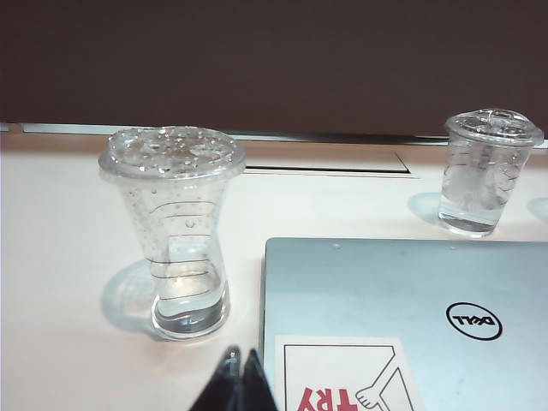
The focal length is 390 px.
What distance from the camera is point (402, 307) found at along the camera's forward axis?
0.318 m

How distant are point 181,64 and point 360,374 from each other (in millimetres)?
572

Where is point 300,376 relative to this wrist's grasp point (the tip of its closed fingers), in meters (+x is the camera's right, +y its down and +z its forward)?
(0.022, 0.074, 0.162)

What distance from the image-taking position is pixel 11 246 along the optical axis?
16.02 inches

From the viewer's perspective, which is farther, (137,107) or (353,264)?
(137,107)

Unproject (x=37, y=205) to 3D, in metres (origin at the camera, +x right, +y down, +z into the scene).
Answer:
(-0.303, -0.002, 0.485)

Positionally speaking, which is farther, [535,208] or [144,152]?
[535,208]

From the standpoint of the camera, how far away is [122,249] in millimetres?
409

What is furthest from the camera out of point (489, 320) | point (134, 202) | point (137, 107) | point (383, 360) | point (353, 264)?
point (137, 107)

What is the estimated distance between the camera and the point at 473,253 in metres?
0.390

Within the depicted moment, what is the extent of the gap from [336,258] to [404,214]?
16.8 centimetres

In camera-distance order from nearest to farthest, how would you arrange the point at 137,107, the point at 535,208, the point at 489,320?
the point at 489,320
the point at 535,208
the point at 137,107

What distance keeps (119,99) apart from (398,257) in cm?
55.8

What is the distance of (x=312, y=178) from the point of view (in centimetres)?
59.0

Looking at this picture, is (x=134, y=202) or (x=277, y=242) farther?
(x=277, y=242)

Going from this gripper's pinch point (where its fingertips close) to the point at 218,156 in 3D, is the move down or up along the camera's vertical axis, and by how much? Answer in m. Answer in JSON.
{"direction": "up", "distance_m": 0.071}

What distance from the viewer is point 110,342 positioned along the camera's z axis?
300mm

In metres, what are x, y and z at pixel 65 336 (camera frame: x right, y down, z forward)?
(-0.167, 0.101, 0.303)

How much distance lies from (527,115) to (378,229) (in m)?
0.447

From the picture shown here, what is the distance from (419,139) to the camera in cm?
73.5

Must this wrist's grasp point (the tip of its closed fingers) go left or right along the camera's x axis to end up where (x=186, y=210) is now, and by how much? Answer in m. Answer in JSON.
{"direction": "left", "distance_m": 0.050}

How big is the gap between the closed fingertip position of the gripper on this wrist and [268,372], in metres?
0.180

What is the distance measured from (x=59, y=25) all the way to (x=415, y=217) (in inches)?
24.34

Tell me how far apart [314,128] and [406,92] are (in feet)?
0.556

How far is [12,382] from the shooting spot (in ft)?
0.869

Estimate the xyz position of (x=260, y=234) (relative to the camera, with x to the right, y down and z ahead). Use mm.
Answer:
(-24, 32, 445)

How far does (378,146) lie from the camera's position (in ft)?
2.380
